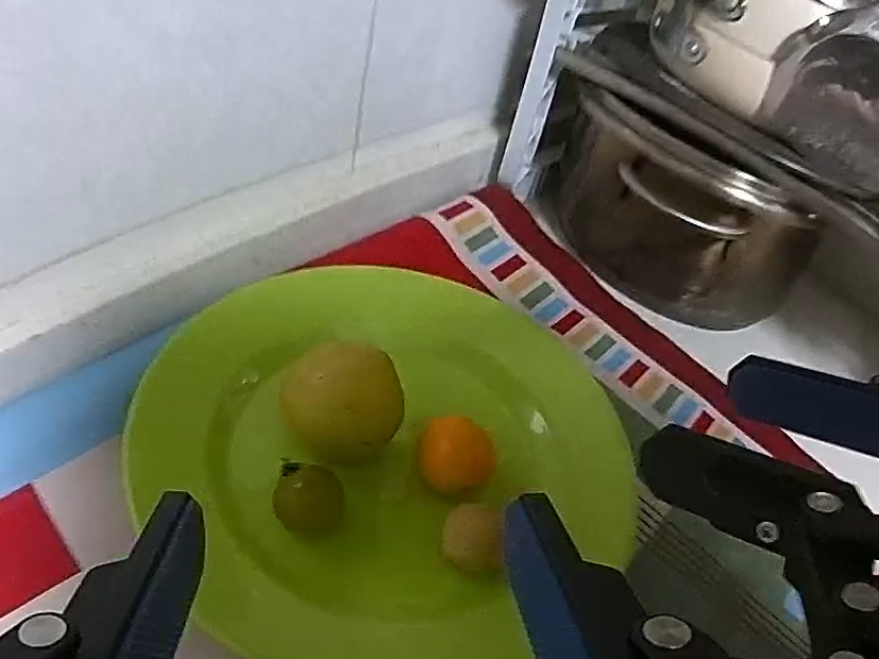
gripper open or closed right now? It's open, with the fingers spread apart.
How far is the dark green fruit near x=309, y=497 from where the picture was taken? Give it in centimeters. 23.8 cm
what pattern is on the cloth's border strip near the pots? It has a row of small coloured rectangles in red, tan, green and blue on white.
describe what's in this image A robot gripper is over a green plate holding four round, fruit-like items, on a colourful cloth beside a wall with metal pots nearby.
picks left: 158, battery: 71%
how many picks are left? There are 158 picks left.
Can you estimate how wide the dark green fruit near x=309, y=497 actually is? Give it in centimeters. 2.7 cm
